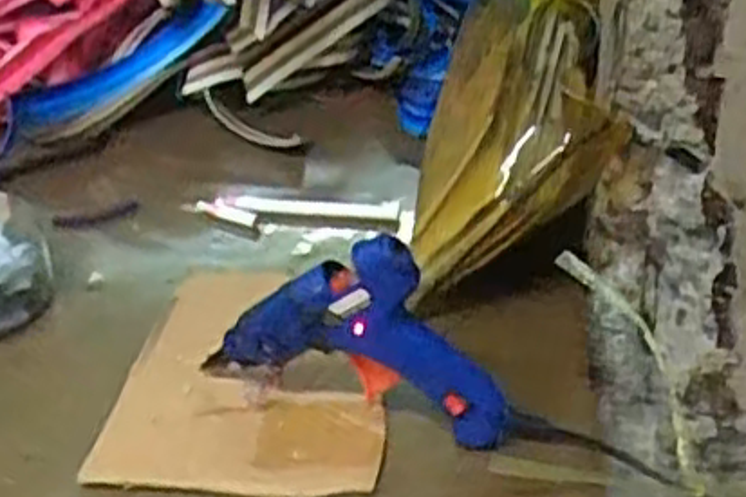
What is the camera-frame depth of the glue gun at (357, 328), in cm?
47.2
